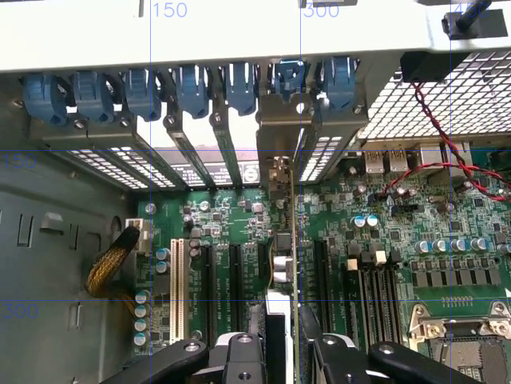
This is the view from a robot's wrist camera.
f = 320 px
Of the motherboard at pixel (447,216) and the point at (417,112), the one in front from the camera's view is the point at (417,112).
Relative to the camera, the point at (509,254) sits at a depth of twenty-three centimetres.
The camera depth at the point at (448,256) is twenty-three centimetres.
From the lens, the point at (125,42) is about ten centimetres away.
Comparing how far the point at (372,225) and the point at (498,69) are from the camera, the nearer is the point at (498,69).
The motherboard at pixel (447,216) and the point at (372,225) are six centimetres apart.
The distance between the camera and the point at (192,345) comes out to eleven centimetres.
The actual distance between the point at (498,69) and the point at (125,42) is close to fifteen centimetres.
